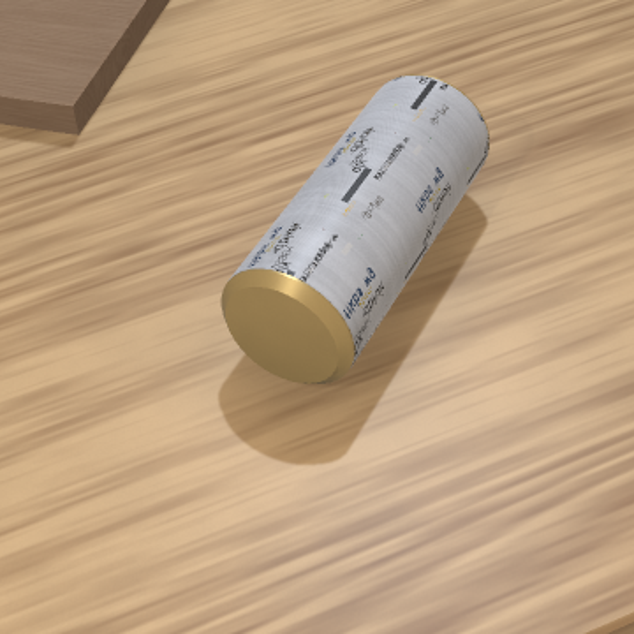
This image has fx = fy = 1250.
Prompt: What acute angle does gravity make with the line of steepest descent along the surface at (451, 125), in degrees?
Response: 50

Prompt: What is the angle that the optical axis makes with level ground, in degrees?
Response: 45

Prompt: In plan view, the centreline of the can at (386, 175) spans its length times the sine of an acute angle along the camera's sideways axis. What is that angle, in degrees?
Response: 29

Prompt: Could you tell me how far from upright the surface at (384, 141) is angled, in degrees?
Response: 88

